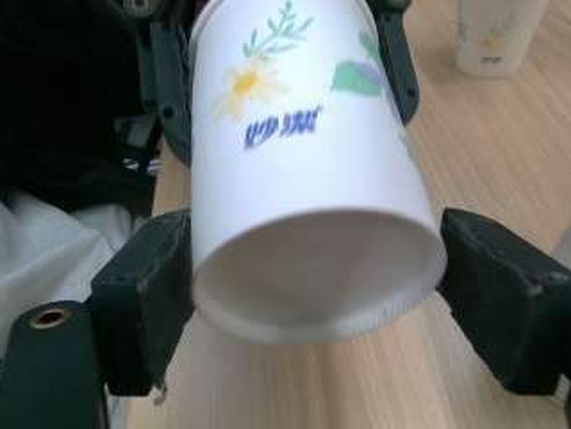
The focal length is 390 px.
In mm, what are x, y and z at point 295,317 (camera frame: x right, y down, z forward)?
(3, 29, 110)

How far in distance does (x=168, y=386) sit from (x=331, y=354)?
0.325 ft

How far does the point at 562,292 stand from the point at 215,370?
206 mm

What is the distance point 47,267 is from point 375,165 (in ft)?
0.811

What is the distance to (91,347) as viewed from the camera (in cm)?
5.9

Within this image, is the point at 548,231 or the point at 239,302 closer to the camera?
the point at 239,302

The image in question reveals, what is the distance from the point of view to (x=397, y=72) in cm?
12.8

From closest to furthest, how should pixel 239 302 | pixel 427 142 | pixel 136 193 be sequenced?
pixel 239 302, pixel 427 142, pixel 136 193

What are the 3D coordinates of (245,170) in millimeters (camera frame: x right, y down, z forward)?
(-9, -10, 87)

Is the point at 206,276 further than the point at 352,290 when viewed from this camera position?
No

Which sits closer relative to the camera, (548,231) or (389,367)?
(389,367)

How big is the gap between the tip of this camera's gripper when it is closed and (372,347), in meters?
0.136

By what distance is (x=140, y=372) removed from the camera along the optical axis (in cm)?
7.0

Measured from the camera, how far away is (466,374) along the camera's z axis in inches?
8.05

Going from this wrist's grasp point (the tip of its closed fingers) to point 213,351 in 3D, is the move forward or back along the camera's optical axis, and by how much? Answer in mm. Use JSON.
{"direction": "forward", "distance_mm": 127}

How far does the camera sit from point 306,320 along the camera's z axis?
0.365ft

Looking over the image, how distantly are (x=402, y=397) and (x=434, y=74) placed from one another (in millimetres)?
287

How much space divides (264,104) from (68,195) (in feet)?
1.020

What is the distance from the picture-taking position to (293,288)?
0.335ft

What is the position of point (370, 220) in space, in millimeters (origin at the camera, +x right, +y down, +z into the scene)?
(18, 1, 83)

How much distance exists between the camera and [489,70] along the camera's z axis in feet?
1.092

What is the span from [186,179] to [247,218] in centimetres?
27.3

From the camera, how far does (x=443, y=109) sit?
329mm

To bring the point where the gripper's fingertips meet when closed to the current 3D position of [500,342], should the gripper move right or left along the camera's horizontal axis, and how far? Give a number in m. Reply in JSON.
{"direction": "right", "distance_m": 0.033}

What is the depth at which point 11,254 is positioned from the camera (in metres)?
0.270

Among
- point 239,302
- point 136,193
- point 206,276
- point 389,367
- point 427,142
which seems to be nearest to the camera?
point 206,276

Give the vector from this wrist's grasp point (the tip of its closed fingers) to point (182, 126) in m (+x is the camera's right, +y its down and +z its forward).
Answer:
(-0.039, -0.033, 0.003)
